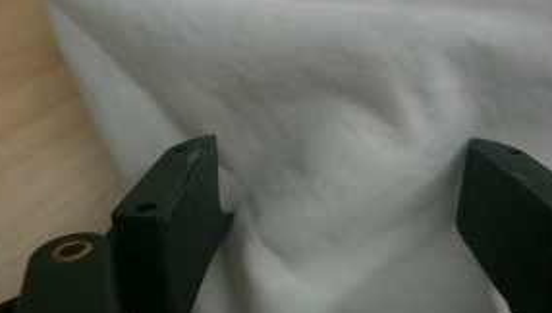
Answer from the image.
In this image, which is closer: the white garment seen at (348, 116) or pixel (483, 211)?
Answer: pixel (483, 211)
From the white garment seen at (348, 116), how far is pixel (242, 284)? No need to be exact. Don't use digits.
Answer: fifty millimetres
Which sits closer to the camera, pixel (359, 284) or pixel (172, 24), in this frame?
Answer: pixel (359, 284)
